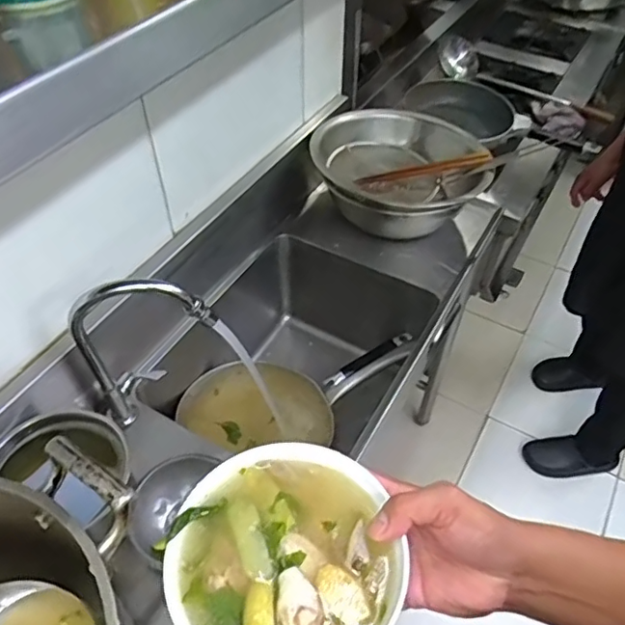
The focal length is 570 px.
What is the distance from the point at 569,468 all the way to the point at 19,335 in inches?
64.32

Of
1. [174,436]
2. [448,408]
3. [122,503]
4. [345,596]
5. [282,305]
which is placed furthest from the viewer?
[448,408]

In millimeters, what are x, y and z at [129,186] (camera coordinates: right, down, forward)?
(-256, -177, 805)

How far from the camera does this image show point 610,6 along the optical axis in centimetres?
221.9

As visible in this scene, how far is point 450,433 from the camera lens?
2065 mm

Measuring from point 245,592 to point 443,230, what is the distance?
877 millimetres

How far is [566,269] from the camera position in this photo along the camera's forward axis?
2.442 m

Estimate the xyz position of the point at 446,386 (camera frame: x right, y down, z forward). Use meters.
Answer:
(0.465, 0.257, 1.997)

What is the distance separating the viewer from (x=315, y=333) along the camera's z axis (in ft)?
4.395

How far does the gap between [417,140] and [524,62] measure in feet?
3.302

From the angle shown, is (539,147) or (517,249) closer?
(539,147)

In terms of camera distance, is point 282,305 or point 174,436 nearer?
point 174,436

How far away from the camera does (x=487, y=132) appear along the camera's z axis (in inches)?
60.58

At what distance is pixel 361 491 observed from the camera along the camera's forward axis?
447mm

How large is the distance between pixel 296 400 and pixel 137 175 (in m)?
0.515

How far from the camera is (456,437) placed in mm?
2067

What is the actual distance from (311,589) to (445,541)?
0.101 m

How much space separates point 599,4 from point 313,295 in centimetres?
178.6

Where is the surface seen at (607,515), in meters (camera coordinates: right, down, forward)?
(0.913, 0.629, 1.777)

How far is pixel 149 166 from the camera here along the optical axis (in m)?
0.830

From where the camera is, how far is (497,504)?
1.848 metres

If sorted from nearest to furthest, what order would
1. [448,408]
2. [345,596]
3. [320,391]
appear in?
[345,596] → [320,391] → [448,408]

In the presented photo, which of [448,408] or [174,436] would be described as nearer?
[174,436]
